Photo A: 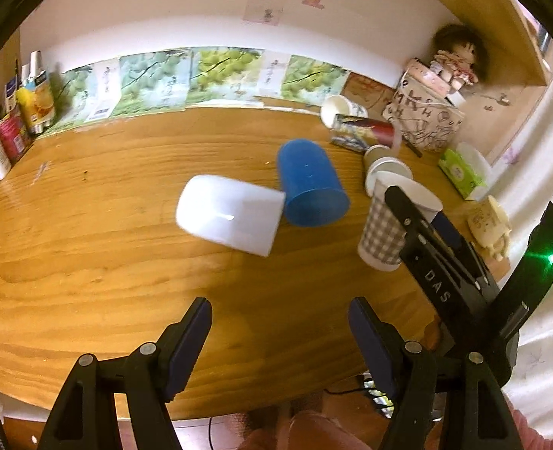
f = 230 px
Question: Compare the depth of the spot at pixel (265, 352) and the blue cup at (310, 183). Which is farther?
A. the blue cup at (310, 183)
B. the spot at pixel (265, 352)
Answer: A

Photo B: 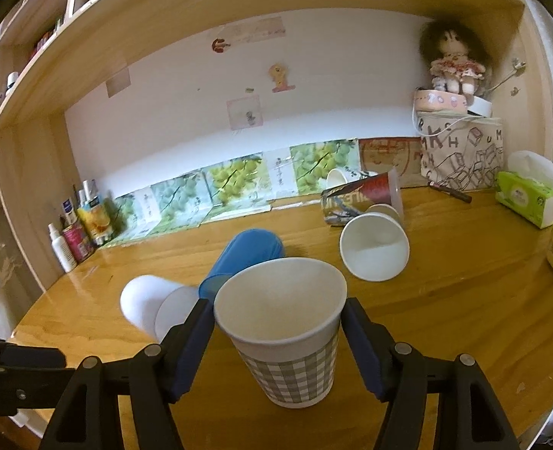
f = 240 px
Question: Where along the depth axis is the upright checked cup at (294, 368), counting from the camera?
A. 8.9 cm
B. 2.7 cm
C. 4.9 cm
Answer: A

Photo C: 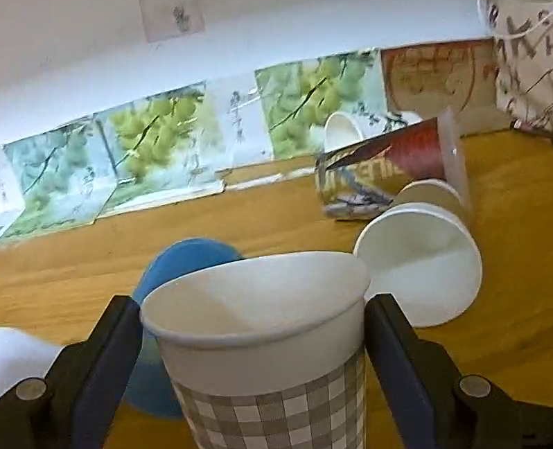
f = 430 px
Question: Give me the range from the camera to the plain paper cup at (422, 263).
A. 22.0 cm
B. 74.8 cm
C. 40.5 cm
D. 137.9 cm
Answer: A

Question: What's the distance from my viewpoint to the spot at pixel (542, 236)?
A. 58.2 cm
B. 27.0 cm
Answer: B

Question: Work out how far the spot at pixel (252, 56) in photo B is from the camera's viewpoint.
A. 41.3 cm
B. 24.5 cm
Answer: A

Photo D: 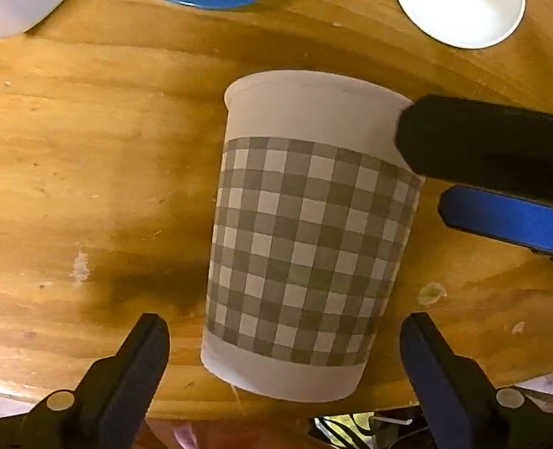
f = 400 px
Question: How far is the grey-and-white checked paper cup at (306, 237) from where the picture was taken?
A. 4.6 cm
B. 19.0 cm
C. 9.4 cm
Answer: C

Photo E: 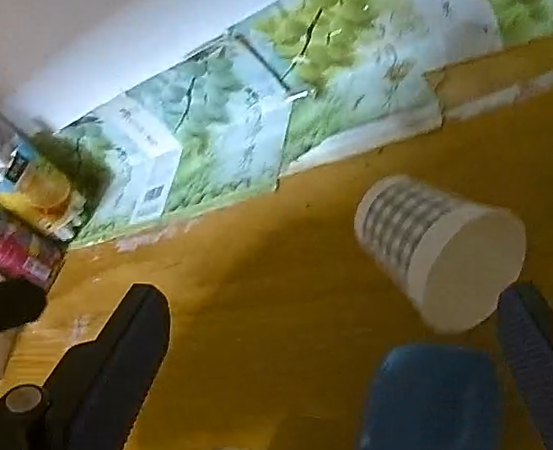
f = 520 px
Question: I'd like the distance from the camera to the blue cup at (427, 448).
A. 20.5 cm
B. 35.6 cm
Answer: A

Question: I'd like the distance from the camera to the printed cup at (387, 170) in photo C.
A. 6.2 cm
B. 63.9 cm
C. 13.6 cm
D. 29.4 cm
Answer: D

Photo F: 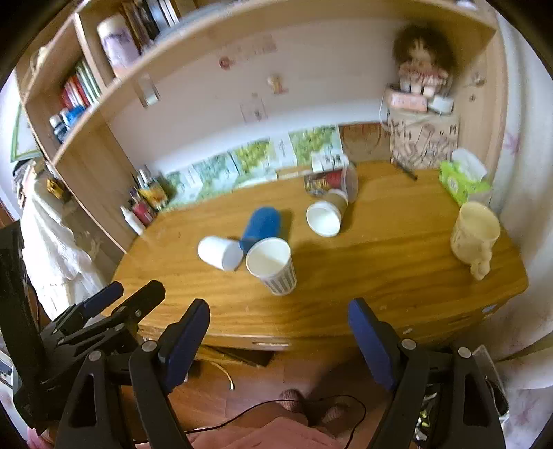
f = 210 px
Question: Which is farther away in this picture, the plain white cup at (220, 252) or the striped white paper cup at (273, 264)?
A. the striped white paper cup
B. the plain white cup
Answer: B

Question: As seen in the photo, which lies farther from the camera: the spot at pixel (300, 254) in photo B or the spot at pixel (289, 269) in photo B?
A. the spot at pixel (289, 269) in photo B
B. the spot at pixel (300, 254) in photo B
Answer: B

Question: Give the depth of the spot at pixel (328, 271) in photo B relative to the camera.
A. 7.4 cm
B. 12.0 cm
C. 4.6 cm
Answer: B

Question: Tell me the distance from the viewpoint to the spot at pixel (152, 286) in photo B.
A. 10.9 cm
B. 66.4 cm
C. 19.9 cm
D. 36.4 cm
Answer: C

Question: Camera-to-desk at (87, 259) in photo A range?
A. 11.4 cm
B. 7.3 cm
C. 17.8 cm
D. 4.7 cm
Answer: C

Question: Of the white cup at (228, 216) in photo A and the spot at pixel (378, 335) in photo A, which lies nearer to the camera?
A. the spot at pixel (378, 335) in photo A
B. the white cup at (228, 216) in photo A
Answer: A

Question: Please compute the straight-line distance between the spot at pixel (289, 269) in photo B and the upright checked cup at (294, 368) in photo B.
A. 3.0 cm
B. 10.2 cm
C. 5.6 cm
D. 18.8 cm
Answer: C

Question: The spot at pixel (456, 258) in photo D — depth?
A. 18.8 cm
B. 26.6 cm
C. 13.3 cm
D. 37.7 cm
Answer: A

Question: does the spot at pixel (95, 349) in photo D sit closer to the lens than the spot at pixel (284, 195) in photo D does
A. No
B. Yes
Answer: A

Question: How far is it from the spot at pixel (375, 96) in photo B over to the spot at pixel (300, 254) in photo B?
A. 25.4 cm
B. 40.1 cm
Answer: B

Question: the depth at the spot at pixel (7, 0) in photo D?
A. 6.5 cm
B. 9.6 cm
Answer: B

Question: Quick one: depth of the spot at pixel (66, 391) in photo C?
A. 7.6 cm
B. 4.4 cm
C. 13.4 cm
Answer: A

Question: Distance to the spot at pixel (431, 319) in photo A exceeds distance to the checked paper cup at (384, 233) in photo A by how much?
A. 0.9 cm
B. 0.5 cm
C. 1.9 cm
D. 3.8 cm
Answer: D

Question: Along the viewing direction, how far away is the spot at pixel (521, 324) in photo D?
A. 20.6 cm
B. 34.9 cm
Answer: A

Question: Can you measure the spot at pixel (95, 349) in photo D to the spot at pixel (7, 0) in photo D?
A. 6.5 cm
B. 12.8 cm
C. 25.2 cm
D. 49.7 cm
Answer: B

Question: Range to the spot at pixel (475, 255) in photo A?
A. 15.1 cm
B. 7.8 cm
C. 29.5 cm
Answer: A

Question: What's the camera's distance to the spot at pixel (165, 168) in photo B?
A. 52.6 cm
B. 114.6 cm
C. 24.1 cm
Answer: A

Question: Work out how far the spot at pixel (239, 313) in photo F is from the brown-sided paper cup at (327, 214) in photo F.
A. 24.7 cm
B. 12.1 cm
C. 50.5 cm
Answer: A

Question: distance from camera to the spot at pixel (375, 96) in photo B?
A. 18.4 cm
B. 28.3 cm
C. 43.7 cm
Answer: C

